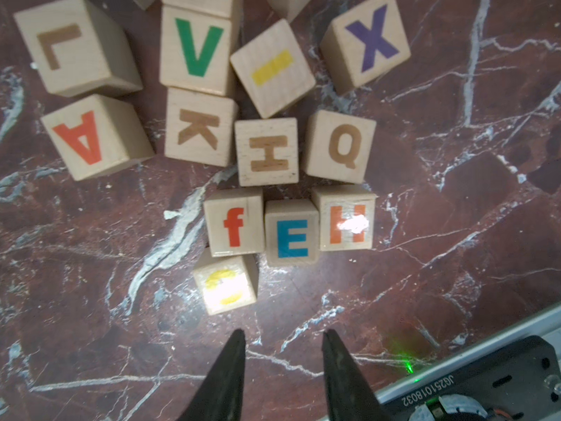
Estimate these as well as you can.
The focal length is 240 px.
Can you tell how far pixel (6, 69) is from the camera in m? 0.129 meters
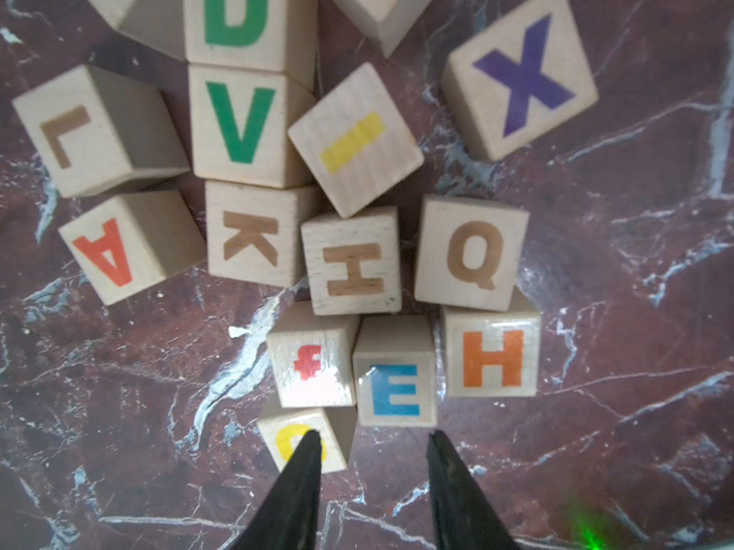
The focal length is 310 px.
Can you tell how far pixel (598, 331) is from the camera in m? 0.126 meters
